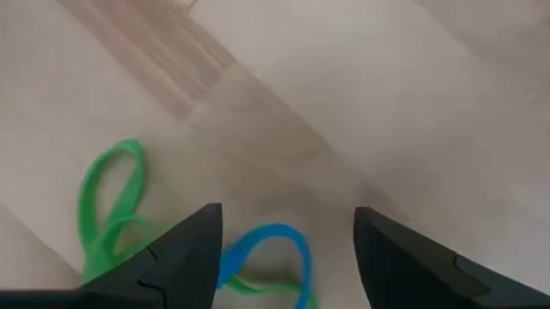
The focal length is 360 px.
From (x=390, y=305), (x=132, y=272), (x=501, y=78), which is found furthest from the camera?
(x=501, y=78)

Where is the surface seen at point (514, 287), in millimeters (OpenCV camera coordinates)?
(42, 23, 63)

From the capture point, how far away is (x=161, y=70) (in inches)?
4.40

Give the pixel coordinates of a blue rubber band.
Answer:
[273, 271]

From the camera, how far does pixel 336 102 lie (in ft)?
0.360

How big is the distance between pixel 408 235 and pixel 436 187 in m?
0.033

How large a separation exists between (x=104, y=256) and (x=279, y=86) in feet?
0.270

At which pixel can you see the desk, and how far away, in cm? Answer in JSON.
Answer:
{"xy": [399, 80], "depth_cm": 10.8}

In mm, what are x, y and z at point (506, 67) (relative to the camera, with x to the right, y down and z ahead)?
(67, -25, 105)

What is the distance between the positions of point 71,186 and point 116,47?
1.99 inches

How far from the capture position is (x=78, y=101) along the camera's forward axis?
0.115m

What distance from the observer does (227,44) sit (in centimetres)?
10.9

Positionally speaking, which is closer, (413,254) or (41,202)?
(413,254)

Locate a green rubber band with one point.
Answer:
(109, 216)

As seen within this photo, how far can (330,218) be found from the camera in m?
0.115

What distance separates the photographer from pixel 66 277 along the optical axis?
12.5cm

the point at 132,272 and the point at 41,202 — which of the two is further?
the point at 41,202

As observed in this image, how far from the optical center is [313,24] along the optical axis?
0.107 metres

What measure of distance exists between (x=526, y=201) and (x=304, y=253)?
69mm

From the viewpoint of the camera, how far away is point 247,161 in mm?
114
